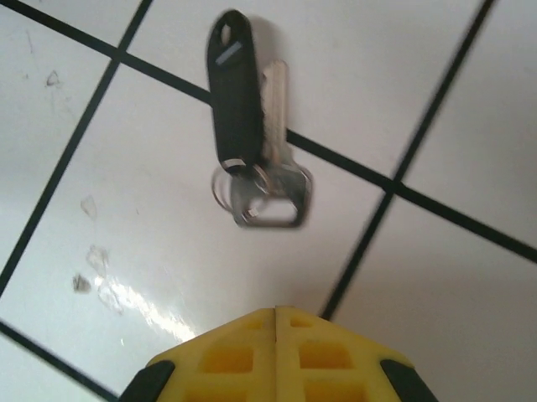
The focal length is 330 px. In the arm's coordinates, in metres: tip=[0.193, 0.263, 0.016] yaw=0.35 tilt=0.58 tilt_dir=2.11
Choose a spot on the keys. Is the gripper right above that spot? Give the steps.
Keys: pixel (252, 158)
Where the gripper would land: (278, 320)
Offset right in the picture ≈ -0.005 m
Offset up in the picture ≈ 0.048 m
Picture right, in the arm's axes = (cos(yaw), sin(yaw)) = (cos(0.35), sin(0.35)) = (0.939, 0.343)
Picture up, in the arm's axes = (-sin(yaw), cos(yaw)) = (-0.343, 0.939)
Move = offset right * picture right + offset up * picture up = -0.005 * (0.939, 0.343) + 0.048 * (-0.343, 0.939) = (-0.021, 0.043) m
Target = tip + move = (0.193, 0.263) + (-0.021, 0.043) = (0.172, 0.306) m
Length of the move = sqrt((-0.021)^2 + 0.043^2) = 0.048 m
Lined up (within 0.02 m)? 0.048 >= 0.02, so no
